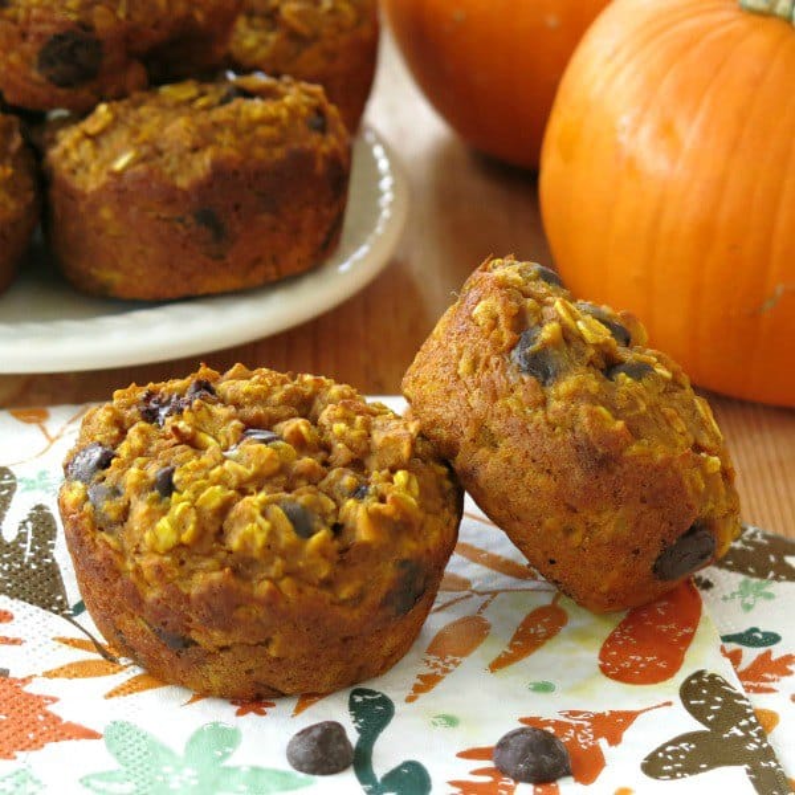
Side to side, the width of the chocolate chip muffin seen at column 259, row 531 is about 7 cm.
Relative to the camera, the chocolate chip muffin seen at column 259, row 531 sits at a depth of 36 cm.
